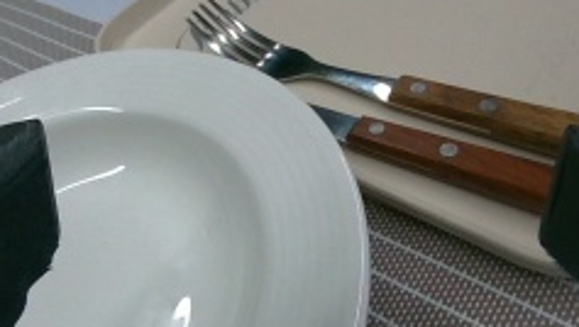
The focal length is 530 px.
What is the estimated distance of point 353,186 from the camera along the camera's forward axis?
15.4 cm

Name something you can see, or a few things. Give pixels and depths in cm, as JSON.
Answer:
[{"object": "plate", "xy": [147, 276], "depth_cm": 18.1}, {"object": "fork", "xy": [331, 76], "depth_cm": 23.1}]

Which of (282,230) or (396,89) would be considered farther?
(396,89)

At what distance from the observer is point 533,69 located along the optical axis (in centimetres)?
21.5

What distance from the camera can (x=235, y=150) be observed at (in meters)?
0.18

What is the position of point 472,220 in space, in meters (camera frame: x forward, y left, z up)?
(0.175, -0.059, -0.019)

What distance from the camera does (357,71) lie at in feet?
0.75

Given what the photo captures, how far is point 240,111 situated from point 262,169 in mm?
28

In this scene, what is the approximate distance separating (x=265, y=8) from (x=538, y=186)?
17.2 centimetres

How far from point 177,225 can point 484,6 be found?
171 mm

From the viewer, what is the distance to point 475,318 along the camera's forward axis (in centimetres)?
15.6

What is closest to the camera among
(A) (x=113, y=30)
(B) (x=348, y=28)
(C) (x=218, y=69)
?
(C) (x=218, y=69)

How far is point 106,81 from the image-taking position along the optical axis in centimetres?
21.9

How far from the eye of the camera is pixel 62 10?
33.5 cm

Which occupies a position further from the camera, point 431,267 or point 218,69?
point 218,69

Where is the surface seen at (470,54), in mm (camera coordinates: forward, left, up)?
(228, -76, 46)

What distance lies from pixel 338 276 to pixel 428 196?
0.06 metres

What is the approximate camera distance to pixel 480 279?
16.3 centimetres
